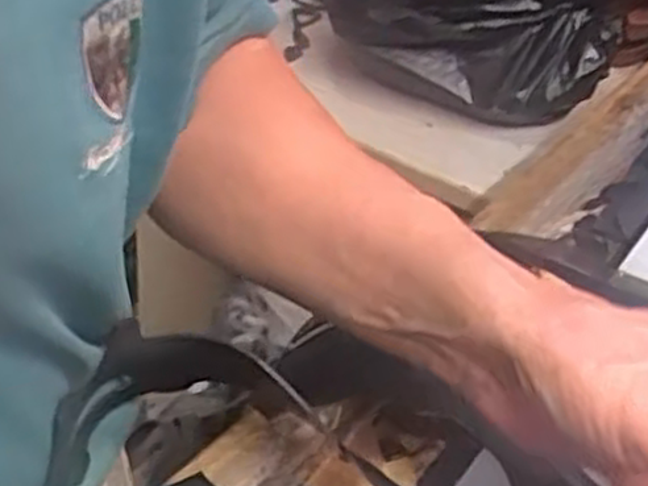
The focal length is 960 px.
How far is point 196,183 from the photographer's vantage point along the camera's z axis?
41.0cm

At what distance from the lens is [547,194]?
589mm

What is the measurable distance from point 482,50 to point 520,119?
3.32 inches

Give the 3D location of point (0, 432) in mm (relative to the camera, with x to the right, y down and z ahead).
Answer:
(-101, 60, 306)

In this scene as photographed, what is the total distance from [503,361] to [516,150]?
0.731 meters

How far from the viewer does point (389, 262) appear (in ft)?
1.179

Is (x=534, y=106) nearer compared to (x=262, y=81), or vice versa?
(x=262, y=81)

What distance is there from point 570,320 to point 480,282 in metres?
0.036

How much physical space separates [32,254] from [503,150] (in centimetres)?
80.9

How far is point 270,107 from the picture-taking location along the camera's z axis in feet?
1.344

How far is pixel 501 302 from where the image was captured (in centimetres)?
33.1

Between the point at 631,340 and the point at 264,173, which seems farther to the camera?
the point at 264,173

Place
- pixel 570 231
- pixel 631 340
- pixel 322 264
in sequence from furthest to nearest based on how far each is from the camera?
pixel 570 231 > pixel 322 264 > pixel 631 340

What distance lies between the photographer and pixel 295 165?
1.293 ft

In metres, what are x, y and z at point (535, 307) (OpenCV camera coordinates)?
(0.073, 0.022, 0.326)

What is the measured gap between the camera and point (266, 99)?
412 millimetres

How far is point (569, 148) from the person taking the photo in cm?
64.7

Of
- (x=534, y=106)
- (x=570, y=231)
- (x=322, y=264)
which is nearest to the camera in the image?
(x=322, y=264)

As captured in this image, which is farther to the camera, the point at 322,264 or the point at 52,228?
the point at 322,264

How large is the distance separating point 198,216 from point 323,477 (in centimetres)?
13.6

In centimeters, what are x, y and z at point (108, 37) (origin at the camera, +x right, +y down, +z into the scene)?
(-6.2, -5.9, 27.8)

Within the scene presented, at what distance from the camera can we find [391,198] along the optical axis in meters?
0.373
